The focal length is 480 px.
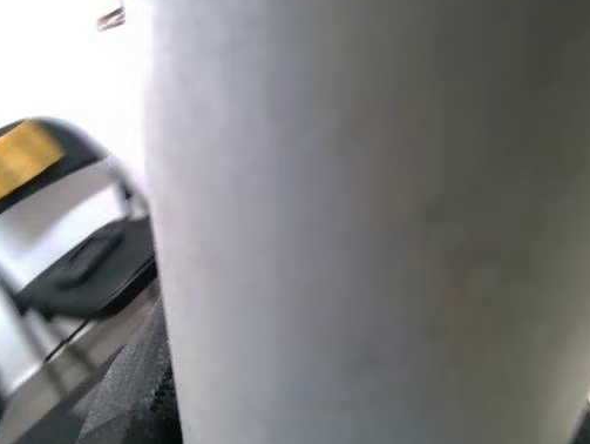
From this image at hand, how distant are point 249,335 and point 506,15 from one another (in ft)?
0.13

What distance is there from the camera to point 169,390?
0.07m

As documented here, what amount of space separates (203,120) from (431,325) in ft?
0.10

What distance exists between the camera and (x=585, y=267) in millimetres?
51

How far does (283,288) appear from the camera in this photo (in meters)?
0.05

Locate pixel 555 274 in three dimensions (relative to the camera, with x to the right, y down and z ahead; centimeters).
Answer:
(2.7, 0.5, 5.0)

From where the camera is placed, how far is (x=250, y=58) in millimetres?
43

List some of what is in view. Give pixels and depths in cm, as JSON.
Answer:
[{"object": "white leg", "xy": [370, 214], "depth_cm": 4.6}]

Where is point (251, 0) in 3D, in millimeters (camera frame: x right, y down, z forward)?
(-4, -20, 42)

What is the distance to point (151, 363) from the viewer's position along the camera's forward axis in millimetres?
67

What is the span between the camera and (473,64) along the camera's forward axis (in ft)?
0.14

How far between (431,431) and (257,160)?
0.124ft

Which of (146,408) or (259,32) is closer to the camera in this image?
(259,32)

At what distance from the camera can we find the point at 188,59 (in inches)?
1.83

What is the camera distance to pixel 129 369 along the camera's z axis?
0.07 meters
